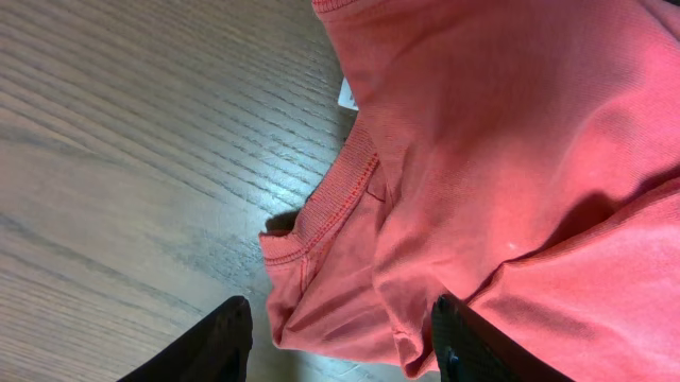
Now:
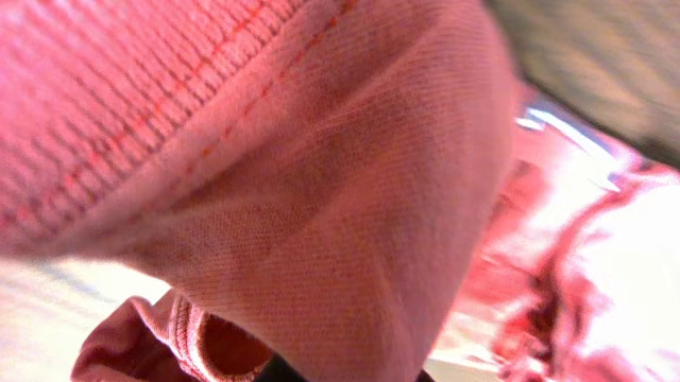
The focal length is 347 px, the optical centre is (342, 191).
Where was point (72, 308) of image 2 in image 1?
[11, 255]
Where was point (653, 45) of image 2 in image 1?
out of view
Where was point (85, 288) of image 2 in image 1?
[22, 228]
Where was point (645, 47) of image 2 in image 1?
out of view
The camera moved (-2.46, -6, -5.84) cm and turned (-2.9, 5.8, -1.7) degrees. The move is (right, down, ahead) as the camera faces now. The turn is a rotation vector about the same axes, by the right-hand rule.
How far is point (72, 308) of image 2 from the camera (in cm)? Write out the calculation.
In image 1: (11, 255)
Lens distortion: small
Corrected for the turn = (11, 255) rotated by (2.9, -5.8, 1.7) degrees = (-62, 232)
Disparity in x = -62 - 72 = -134 px
Pixels from centre = -62 - 342 = -404 px
Depth = (focal length · move right - pixels from centre · move ahead) / disparity = (347 · (-2.46) - (-404) · (-5.84)) / (-134) = (-853.62 - 2359.36) / (-134) = -3212.98 / (-134) = 24.0 cm
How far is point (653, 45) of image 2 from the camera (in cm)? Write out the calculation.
In image 1: out of view, so can't triangulate
Depth by eye ≈ 18.0 cm
